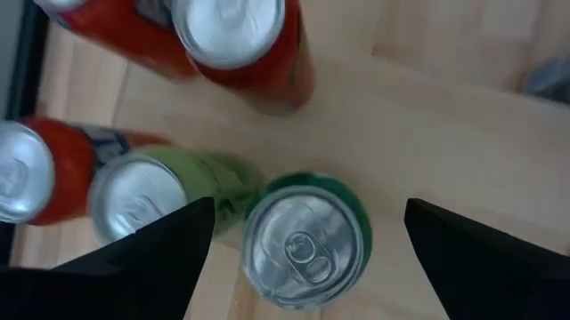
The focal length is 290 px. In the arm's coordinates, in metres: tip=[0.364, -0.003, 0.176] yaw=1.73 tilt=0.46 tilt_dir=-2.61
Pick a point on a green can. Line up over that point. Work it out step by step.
Green can: pixel (306, 244)
Where the gripper would land: (316, 210)
Offset right in the image ≈ -0.004 m
Offset up in the image ≈ -0.014 m
Image right, in the arm's axes = (cos(yaw), sin(yaw)) = (cos(1.73), sin(1.73)) = (-0.159, 0.987)
Image up, in the arm's axes = (-sin(yaw), cos(yaw)) = (-0.987, -0.159)
Move = offset right × image right + offset up × image up = -0.004 × (-0.159, 0.987) + (-0.014) × (-0.987, -0.159) = (0.014, -0.002) m
Goal = tip + move = (0.364, -0.003) + (0.014, -0.002) = (0.378, -0.005) m
Distance to move = √(0.014² + (-0.002)²) = 0.014 m
Lined up before the move (within 0.02 m)? 0.014 < 0.02, so yes
